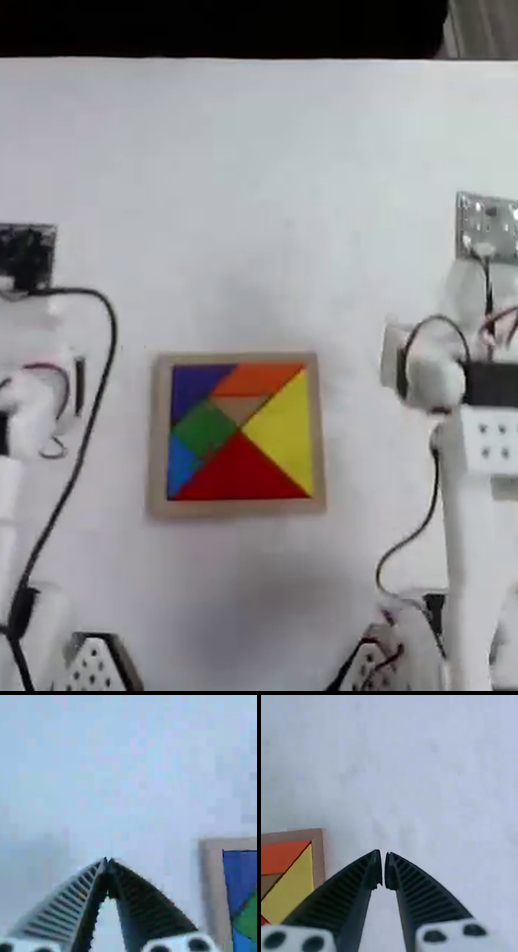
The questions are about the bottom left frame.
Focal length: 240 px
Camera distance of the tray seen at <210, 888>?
18.3 cm
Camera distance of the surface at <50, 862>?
19.0 cm
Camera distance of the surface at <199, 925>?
17.7 cm
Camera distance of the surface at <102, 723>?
21.8 cm
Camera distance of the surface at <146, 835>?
19.4 cm
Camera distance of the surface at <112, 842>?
19.3 cm
